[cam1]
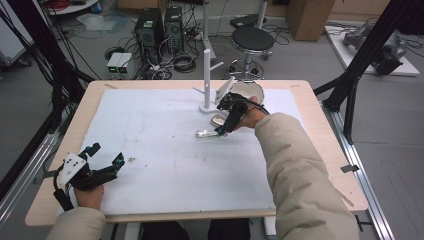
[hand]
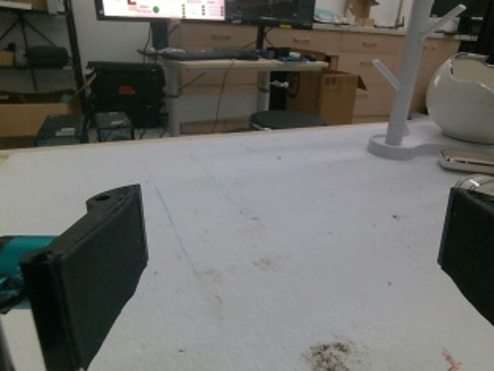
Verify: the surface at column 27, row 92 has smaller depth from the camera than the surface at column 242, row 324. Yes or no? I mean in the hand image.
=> no
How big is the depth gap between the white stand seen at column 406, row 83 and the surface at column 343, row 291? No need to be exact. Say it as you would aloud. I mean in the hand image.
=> one hundred ninety-five millimetres
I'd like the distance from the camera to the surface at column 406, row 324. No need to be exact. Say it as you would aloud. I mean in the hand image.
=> one hundred seventy-eight millimetres
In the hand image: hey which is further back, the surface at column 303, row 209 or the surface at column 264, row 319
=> the surface at column 303, row 209
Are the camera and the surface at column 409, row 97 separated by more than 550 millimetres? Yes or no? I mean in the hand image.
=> no
